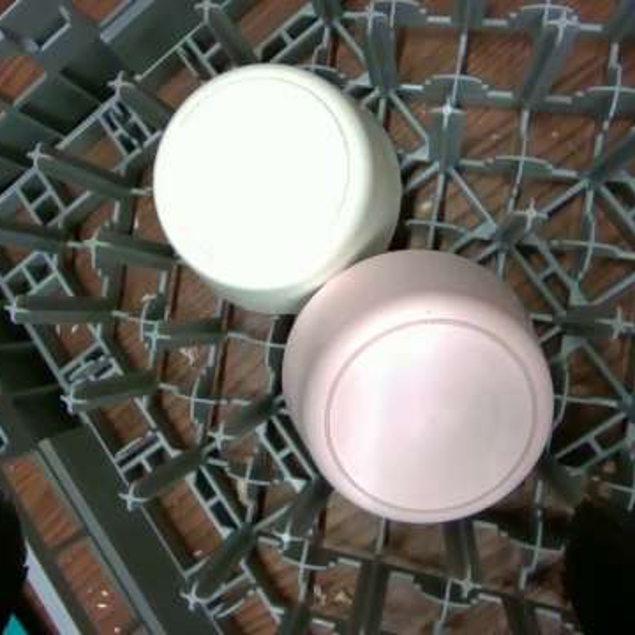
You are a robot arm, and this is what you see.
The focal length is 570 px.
1. Because of the cup, which side of the frame is the safe lane, left or right?
left
2. Is the cup less or more of a hazard to an arm working on the right side of the view than to one on the left?
more
